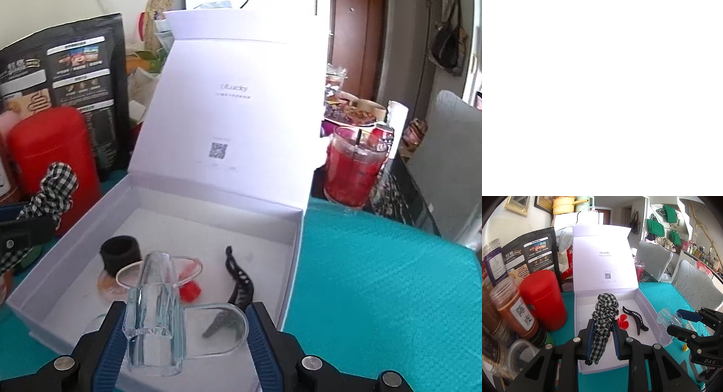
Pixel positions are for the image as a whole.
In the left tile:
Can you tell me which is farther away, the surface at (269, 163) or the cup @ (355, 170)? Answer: The cup @ (355, 170)
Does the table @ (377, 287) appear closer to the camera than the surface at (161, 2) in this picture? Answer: Yep
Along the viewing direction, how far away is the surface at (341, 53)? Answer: Roughly 3304 mm
